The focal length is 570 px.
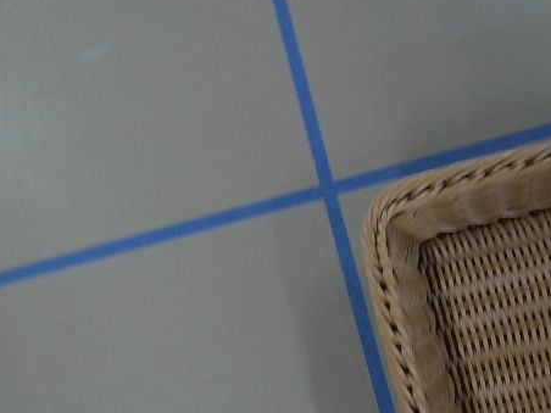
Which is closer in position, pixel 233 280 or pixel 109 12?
pixel 233 280

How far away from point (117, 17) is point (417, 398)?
1.173 feet

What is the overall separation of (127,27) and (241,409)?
303mm

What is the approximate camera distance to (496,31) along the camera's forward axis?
412mm

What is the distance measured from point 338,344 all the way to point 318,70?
0.202 metres

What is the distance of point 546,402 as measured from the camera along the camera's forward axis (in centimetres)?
35.2

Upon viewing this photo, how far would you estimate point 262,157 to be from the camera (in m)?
0.422

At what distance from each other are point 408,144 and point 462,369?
16.0 cm

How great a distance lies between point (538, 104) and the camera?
1.311 feet

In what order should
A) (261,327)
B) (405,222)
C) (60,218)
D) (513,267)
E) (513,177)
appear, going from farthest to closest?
(60,218)
(261,327)
(513,267)
(405,222)
(513,177)

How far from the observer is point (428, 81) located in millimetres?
413

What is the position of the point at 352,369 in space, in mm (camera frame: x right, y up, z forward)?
(53, -113, 388)

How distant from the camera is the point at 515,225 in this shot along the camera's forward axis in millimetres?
371

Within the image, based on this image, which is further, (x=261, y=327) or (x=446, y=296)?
(x=261, y=327)

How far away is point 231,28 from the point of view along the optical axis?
0.440 metres

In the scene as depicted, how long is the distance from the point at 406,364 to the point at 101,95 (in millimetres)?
301

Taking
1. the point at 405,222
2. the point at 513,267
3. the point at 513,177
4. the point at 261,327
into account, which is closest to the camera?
the point at 513,177

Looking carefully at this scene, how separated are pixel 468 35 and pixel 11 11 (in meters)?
0.362

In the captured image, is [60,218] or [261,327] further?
[60,218]

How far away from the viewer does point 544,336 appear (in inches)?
14.12

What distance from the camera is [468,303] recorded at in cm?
36.9

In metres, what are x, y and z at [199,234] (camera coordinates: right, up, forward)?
(-0.056, -0.021, 0.419)

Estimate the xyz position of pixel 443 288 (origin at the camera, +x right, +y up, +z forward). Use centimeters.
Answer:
(11.2, -5.5, 37.2)
